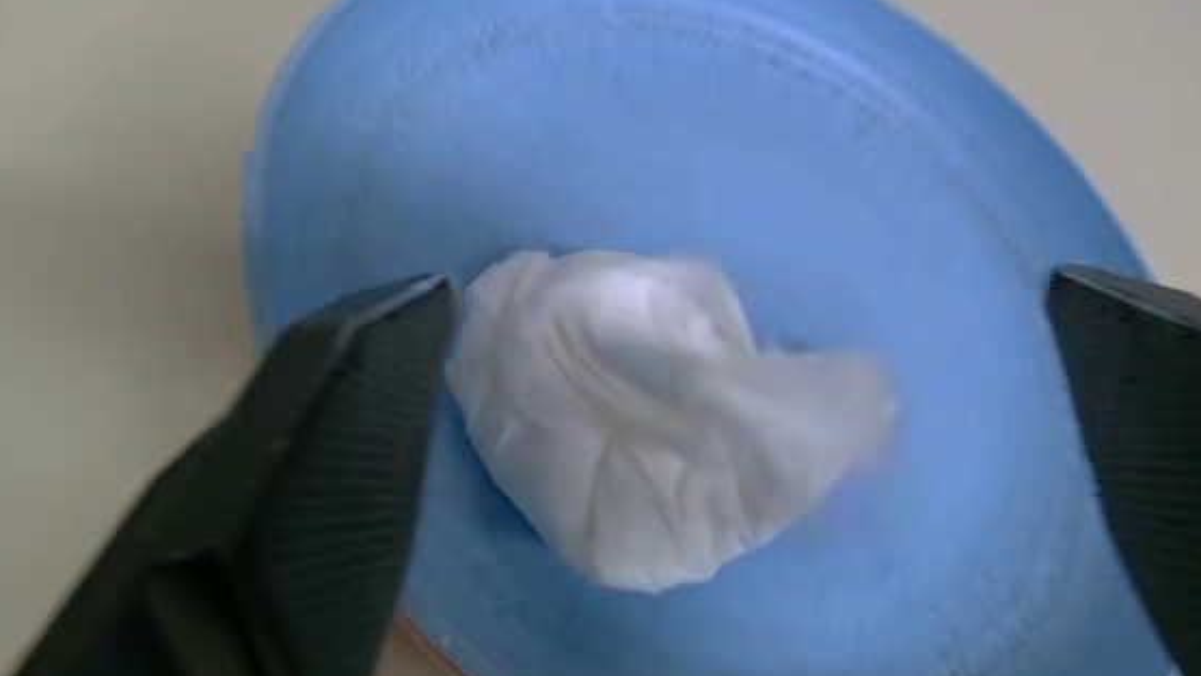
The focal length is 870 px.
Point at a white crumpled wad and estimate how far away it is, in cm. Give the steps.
Location: (646, 428)
Endpoints: (540, 251), (779, 531)
Size in pixels = sqrt((779 - 540)^2 + (531 - 251)^2) = 368 px
Real size ≈ 6.4 cm
Distance from the camera = focal length * real size / size in pixels = 870 * 6.4 / 368 = 15.1 cm
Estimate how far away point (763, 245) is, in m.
0.206
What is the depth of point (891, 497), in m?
0.173
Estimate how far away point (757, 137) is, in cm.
22.7
